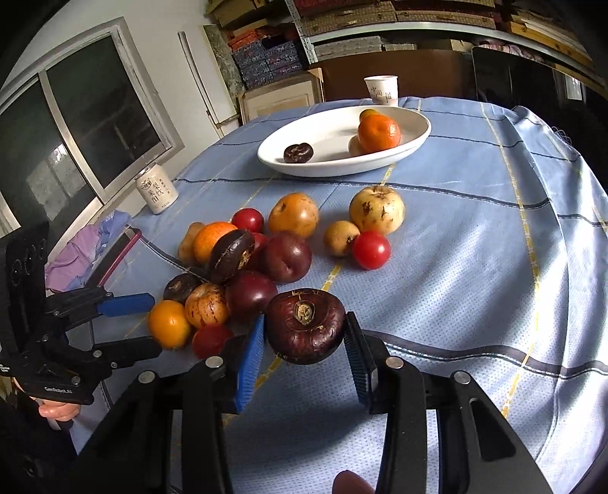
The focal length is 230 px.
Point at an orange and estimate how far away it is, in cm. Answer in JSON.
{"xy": [379, 132], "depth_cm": 20.6}
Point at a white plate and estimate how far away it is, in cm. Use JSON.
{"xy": [328, 131], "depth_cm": 37.6}
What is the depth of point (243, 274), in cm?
15.2
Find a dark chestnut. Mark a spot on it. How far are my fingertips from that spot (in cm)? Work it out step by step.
Where the fingertips would meet: at (307, 323), depth ≈ 12.9 cm
Dark chestnut: at (304, 330), depth ≈ 10.8 cm
Forward = object depth − fingertip depth = 10.8 − 12.9 = -2.1 cm
Right of the fingertips ≈ -0.2 cm
Down from the fingertips ≈ -0.3 cm
Straight-line distance = √(forward² + right² + down²) = √((-2.1)² + (-0.2)² + (-0.3)²) = 2.1 cm
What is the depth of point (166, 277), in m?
0.242
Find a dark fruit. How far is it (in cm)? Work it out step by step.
Pixel: (288, 256)
Edge pixels: (286, 231), (288, 282)
Apparent span = √((288 − 286)² + (282 − 231)²) = 51 px
True span ≈ 3.7 cm
Depth = focal length × true span / apparent span = 230 × 3.7 / 51 = 16.7 cm
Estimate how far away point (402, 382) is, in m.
0.065
